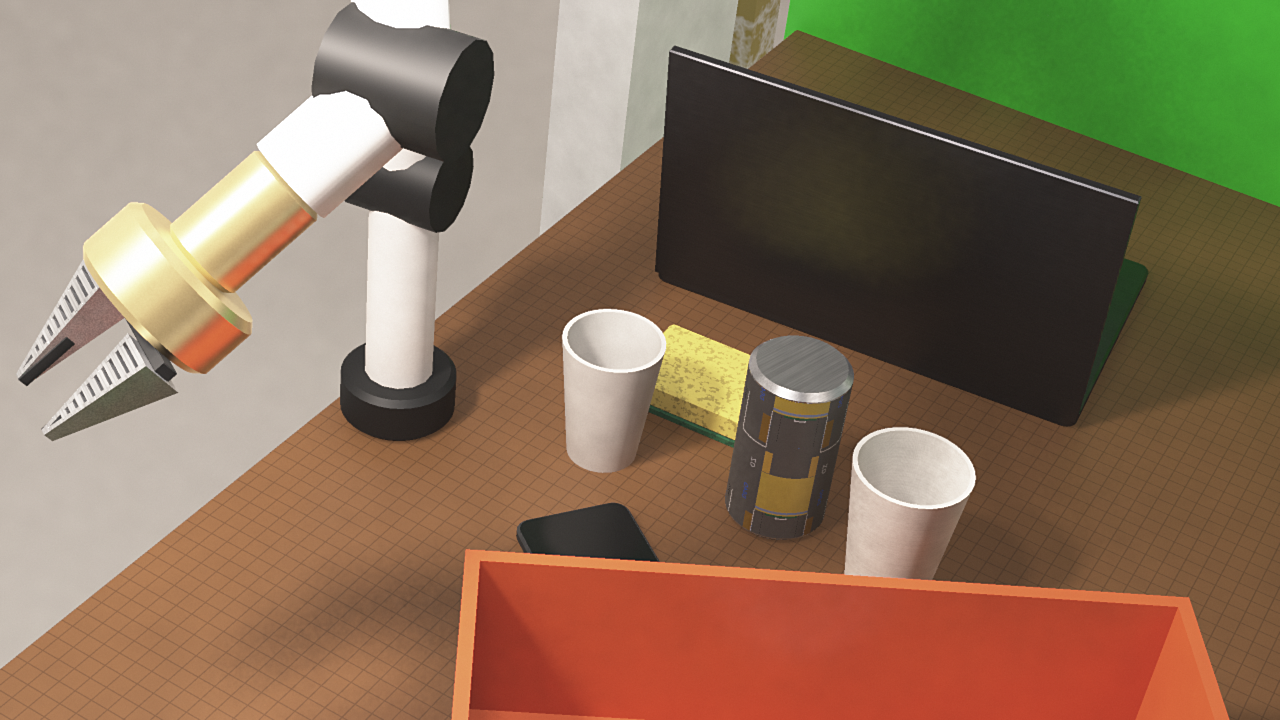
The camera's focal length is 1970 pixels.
The z-distance from the camera to the laptop at pixel column 893, row 237 is 4.4 ft.
The depth of the spot at column 1129, row 269 is 5.1 ft.
The Euclidean distance from the laptop at pixel column 893, row 237 to the cup at pixel column 898, row 525 measures 0.8 ft.
Along the camera's viewing axis, the can at pixel column 788, row 436 is 4.0 ft out.
Relative to the camera, the cup at pixel column 898, row 525 sits at a depth of 3.8 ft.
The estimated depth of the spot at column 322, row 152 from the camera is 2.9 ft.
The estimated depth of the spot at column 695, row 148 from the camera is 4.5 ft.
The depth at the spot at column 567, row 590 is 3.5 ft.
